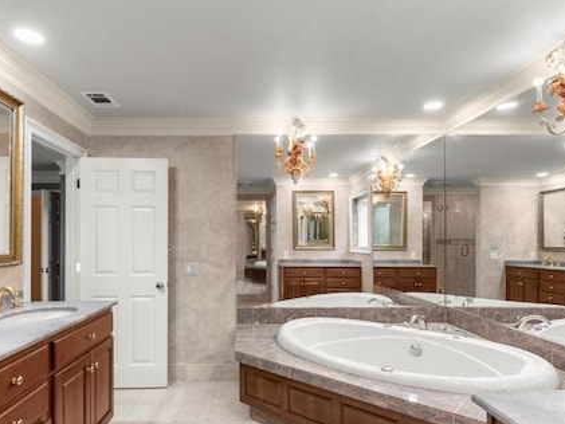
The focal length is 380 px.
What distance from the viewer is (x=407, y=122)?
364cm

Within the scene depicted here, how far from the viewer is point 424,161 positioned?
3.59 meters

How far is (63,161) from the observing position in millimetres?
3450

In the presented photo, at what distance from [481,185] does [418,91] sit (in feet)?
2.90

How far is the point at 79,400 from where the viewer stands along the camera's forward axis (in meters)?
1.86

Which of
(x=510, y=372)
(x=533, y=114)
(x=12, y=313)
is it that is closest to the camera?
(x=12, y=313)

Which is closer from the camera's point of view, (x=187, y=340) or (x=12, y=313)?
(x=12, y=313)

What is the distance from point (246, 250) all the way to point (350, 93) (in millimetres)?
1637

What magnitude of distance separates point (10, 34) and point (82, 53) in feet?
1.23

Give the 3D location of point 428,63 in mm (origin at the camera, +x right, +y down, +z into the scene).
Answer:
(923, -939, 2590)

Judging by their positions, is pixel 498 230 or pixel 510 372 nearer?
pixel 510 372

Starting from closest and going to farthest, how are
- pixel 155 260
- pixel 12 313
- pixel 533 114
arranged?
pixel 12 313
pixel 533 114
pixel 155 260

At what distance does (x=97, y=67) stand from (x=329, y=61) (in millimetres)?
1523

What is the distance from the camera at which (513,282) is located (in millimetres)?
2771

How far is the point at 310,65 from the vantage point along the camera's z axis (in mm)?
2544

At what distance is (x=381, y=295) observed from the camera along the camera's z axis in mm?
3568

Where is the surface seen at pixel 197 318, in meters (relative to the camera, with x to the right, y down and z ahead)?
(-0.80, 1.00, 3.40)

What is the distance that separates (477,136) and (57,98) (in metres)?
3.28

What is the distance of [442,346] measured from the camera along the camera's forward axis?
280 cm

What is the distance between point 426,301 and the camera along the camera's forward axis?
11.4ft

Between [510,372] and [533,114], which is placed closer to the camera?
[510,372]

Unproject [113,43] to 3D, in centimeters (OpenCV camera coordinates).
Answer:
(-100, -98, 222)

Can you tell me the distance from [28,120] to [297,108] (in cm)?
202
